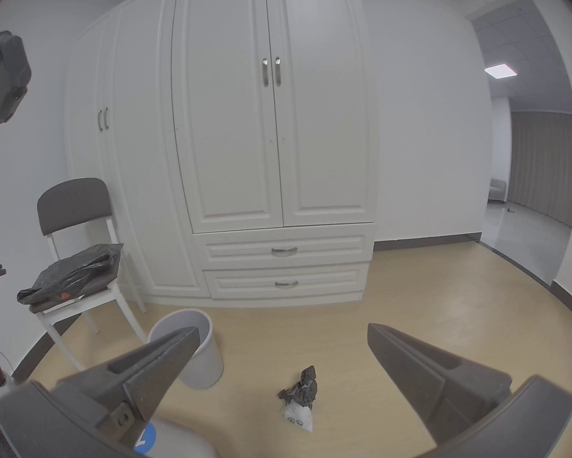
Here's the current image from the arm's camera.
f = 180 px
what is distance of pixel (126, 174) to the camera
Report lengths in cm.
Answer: 64.2cm
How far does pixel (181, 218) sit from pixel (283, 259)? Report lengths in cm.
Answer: 48.7cm
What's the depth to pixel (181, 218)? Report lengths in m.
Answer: 0.724m
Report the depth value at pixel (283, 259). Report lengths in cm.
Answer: 79.0cm
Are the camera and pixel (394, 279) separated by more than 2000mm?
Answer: no
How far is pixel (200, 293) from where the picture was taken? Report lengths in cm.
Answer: 86.9cm
